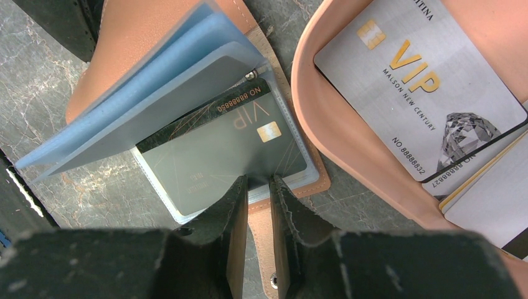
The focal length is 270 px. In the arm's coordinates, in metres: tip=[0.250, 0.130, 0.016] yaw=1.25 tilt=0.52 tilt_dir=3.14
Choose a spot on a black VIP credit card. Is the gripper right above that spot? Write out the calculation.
Black VIP credit card: at (230, 140)
Spot straight below the gripper: (261, 175)
Error right in the image ≈ -0.017 m
Error up in the image ≈ 0.022 m
Image right, in the arm's axes = (cos(yaw), sin(yaw)) = (cos(1.25), sin(1.25)) = (0.315, 0.949)
Image up, in the arm's axes = (-sin(yaw), cos(yaw)) = (-0.949, 0.315)
Move = error right · image right + error up · image up = -0.017 · (0.315, 0.949) + 0.022 · (-0.949, 0.315) = (-0.026, -0.009) m
Target = tip + move = (0.250, 0.130) + (-0.026, -0.009) = (0.224, 0.121) m
Length of the move = √((-0.026)² + (-0.009)²) = 0.028 m
Lined up (within 0.02 m)? 0.028 ≥ 0.02, so no
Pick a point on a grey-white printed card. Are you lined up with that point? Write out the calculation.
Grey-white printed card: at (402, 62)
Spot straight below the gripper: (261, 175)
Error right in the image ≈ 0.066 m
Error up in the image ≈ 0.063 m
Image right, in the arm's axes = (cos(yaw), sin(yaw)) = (cos(1.25), sin(1.25)) = (0.315, 0.949)
Image up, in the arm's axes = (-sin(yaw), cos(yaw)) = (-0.949, 0.315)
Move = error right · image right + error up · image up = 0.066 · (0.315, 0.949) + 0.063 · (-0.949, 0.315) = (-0.039, 0.082) m
Target = tip + move = (0.250, 0.130) + (-0.039, 0.082) = (0.211, 0.212) m
Length of the move = √((-0.039)² + 0.082²) = 0.091 m
Lined up (within 0.02 m)? 0.091 ≥ 0.02, so no
